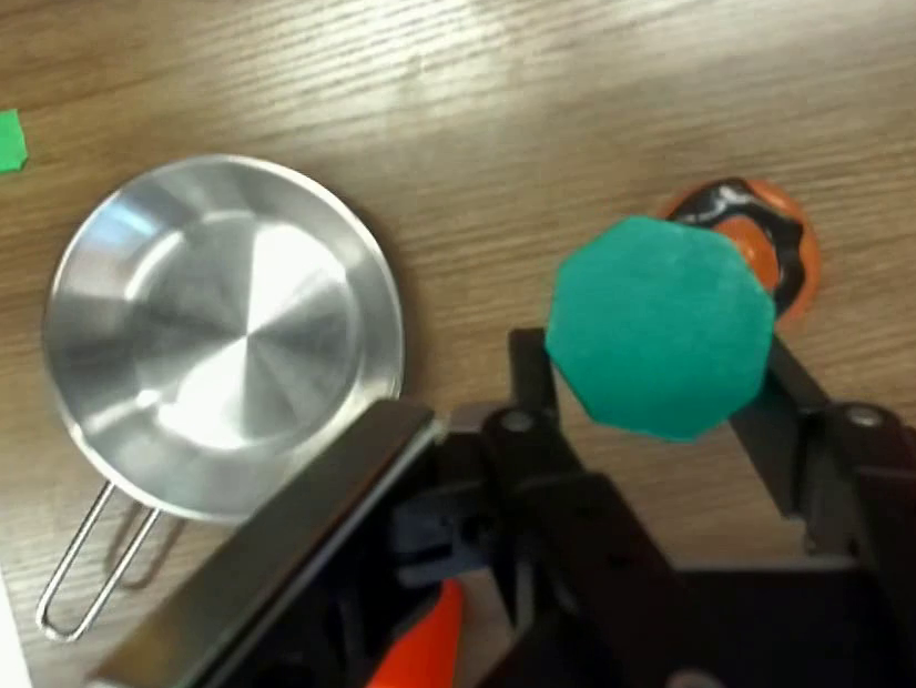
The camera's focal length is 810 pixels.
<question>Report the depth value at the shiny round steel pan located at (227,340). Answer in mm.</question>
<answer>Approximately 323 mm.</answer>
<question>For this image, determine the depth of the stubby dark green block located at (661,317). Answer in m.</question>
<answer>Approximately 0.146 m.</answer>
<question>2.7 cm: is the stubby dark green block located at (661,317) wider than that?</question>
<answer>Yes.</answer>
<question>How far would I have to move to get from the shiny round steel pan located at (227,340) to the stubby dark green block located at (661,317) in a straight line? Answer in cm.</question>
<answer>Approximately 22.5 cm.</answer>
